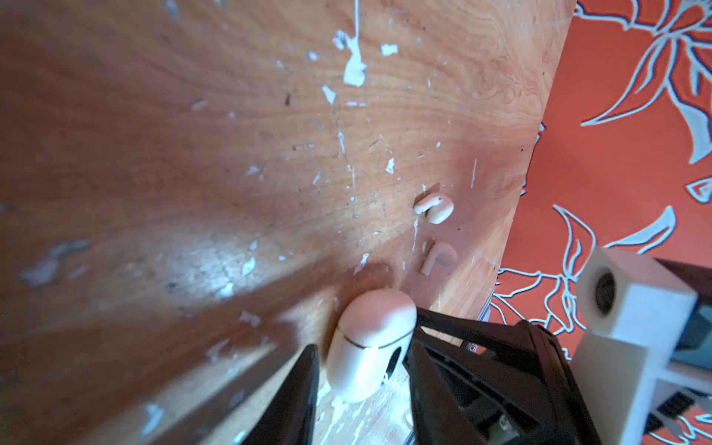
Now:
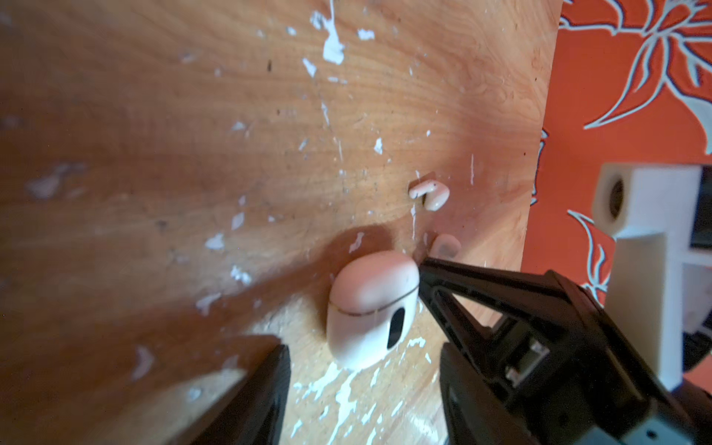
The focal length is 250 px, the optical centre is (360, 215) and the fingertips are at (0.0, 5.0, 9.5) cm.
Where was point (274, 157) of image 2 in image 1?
[288, 196]
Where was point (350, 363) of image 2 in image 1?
[347, 394]
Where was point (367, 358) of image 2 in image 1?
[363, 391]
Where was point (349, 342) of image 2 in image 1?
[350, 372]
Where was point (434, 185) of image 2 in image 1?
[439, 200]
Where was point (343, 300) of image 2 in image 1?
[348, 329]
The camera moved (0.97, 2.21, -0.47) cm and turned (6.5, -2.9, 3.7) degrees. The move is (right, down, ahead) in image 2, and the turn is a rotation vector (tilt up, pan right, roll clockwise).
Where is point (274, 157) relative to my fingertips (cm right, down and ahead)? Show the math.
Same point in image 1: (288, 196)
Lens distortion: small
Corrected for the turn = (288, 196) rotated by (-6.5, 2.9, -3.7) degrees = (301, 229)
Shift in y = 229 - 157 = 72 px
Pixels from centre = 229 - 215 = 14 px
Depth = (focal length * move down - pixels from centre * move ahead) / shift = (250 * 2.21 - 14 * (-0.47)) / 72 = (552.5 - (-6.58)) / 72 = 559.08 / 72 = 7.8 cm
Right of the camera = (x - centre x) * depth / focal length = (274 - 360) * 7.8 / 250 = -2.7 cm
Down from the camera = (y - centre y) * depth / focal length = (157 - 215) * 7.8 / 250 = -1.8 cm
From the fingertips = (right, down, depth) - fingertips = (-2.7, -1.8, 7.8) - (0.0, 5.0, 9.5) = (-2.7, -6.8, -1.7) cm
Would the fingertips close on that exact spot? no
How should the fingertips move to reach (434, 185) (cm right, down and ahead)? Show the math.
Same point in image 1: (439, 200)
Lens distortion: small
Corrected for the turn = (439, 200) rotated by (-6.5, 2.9, -3.7) degrees = (453, 223)
Shift in y = 223 - 185 = 38 px
Pixels from centre = 223 - 215 = 8 px
Depth = (focal length * move down - pixels from centre * move ahead) / shift = (250 * 2.21 - 8 * (-0.47)) / 38 = (552.5 - (-3.76)) / 38 = 556.26 / 38 = 14.6 cm
Right of the camera ~ 4.3 cm
Down from the camera ~ -1.6 cm
From the fingertips = (right, down, depth) - fingertips = (4.3, -1.6, 14.6) - (0.0, 5.0, 9.5) = (4.3, -6.6, 5.1) cm
Would the fingertips close on that exact spot? no
